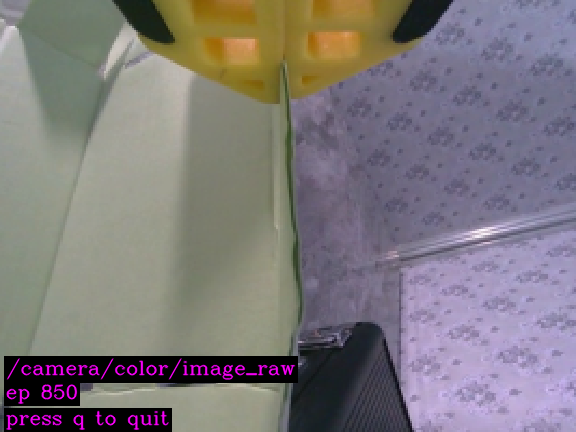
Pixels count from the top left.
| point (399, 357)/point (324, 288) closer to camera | Point (324, 288) |
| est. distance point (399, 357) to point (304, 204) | 35.1 centimeters |
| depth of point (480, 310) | 61.1 centimeters |
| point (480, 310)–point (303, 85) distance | 65.4 centimeters |
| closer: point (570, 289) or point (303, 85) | Point (303, 85) |
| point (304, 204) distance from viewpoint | 39.5 centimeters |
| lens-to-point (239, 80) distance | 7.8 centimeters |
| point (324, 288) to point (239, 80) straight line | 32.2 centimeters |
